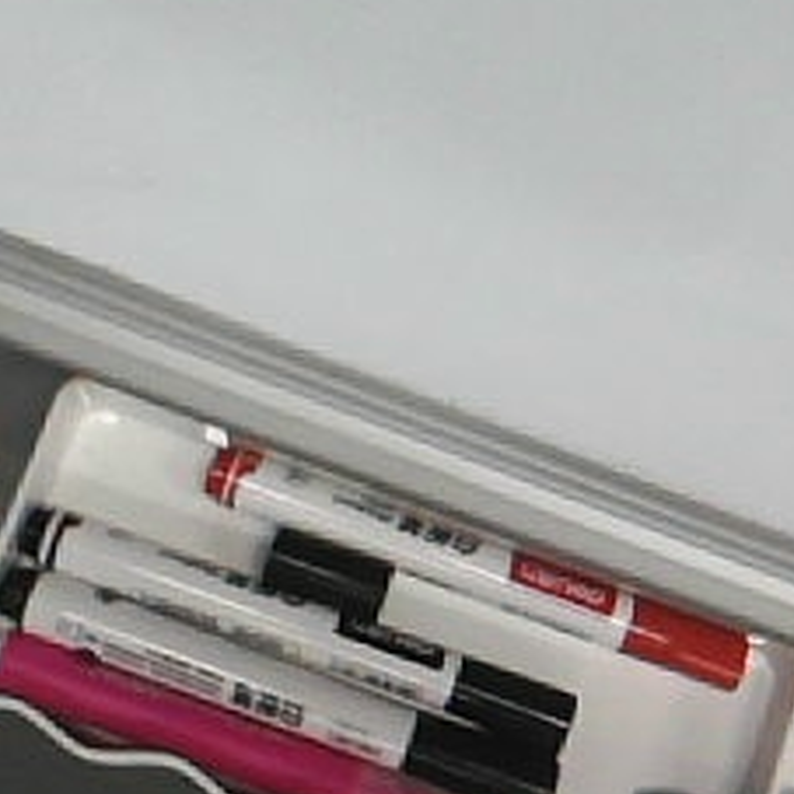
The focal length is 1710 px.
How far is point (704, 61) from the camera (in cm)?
23.7
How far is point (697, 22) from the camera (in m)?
0.234
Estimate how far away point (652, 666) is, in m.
0.436
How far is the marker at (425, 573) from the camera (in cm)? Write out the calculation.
Real size: about 14.0 cm
Edge pixels: (216, 499), (736, 685)
Apparent size = sqrt((736 - 216)^2 + (685 - 499)^2) = 552 px
Depth = focal length * real size / apparent size = 1710 * 14.0 / 552 = 43.4 cm
